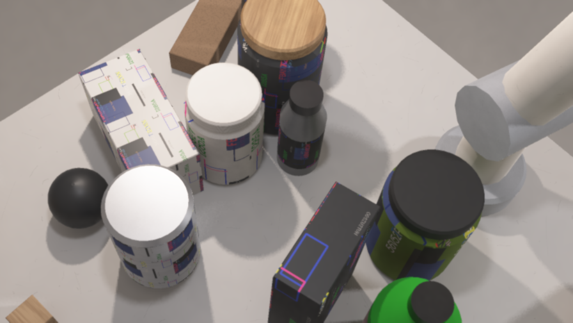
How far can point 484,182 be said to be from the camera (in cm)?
65.1

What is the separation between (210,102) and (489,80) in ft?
0.774

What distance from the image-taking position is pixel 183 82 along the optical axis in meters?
0.734

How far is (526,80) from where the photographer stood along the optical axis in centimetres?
51.6

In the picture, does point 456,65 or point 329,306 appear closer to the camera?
point 329,306

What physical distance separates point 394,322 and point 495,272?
0.671 ft

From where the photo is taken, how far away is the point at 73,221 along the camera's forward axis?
61.2cm

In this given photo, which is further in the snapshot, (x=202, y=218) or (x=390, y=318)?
(x=202, y=218)

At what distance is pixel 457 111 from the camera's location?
0.598m

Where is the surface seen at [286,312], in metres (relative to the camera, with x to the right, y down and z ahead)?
(0.000, 0.116, 0.523)

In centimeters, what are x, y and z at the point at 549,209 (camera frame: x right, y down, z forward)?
(26.6, 4.8, 68.5)

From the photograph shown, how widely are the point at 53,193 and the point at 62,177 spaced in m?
0.016

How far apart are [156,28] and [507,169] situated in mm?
409

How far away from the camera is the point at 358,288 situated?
63.4cm

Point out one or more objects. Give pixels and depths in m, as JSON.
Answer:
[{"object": "jar", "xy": [425, 215], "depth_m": 0.543}, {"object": "box", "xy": [205, 35], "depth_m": 0.731}, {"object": "bottle", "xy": [301, 129], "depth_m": 0.613}]

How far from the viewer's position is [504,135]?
549mm

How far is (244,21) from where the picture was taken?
59.9 centimetres

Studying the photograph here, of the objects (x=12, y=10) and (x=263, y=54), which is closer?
(x=263, y=54)
